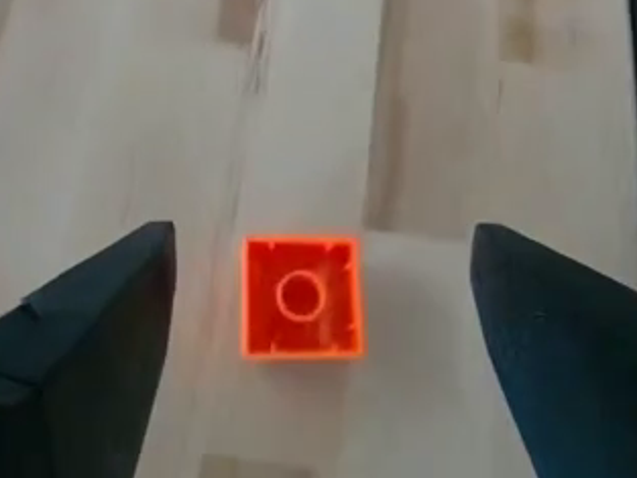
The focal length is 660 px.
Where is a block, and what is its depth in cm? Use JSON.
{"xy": [302, 297], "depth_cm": 17.7}
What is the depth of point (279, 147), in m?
0.21
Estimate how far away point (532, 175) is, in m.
0.22
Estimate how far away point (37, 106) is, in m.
0.21
